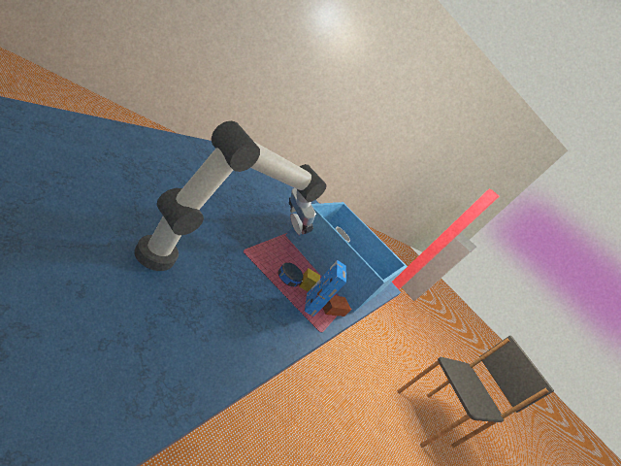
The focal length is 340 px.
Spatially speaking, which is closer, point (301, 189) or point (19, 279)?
point (19, 279)

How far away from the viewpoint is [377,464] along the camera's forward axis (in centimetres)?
203.7

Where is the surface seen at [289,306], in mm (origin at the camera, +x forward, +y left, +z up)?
(1066, 65, -227)

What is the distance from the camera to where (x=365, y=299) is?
4.032 feet

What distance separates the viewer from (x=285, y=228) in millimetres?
1424

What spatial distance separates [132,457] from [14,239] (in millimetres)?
490

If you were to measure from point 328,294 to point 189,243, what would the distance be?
43.9 cm

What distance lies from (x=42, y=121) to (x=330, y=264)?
1.006 meters

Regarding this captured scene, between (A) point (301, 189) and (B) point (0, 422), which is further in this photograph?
(A) point (301, 189)

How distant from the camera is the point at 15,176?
0.807 m

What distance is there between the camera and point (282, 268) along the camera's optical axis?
1.134 metres

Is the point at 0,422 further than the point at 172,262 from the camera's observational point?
No

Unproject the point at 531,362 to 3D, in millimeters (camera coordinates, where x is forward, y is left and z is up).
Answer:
(2352, -1510, -886)

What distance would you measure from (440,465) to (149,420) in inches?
96.16

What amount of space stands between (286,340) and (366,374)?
1868 mm

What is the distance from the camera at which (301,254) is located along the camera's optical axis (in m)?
1.338

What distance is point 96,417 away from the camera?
55.8cm

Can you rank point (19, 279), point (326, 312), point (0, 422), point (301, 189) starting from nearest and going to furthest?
point (0, 422) < point (19, 279) < point (301, 189) < point (326, 312)

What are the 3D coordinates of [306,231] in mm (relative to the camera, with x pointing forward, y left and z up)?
(1183, 15, 5)

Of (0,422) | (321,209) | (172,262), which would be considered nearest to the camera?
(0,422)

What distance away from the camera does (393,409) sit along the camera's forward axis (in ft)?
8.132

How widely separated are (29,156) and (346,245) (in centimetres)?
95.5

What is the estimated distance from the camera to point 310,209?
1126 mm
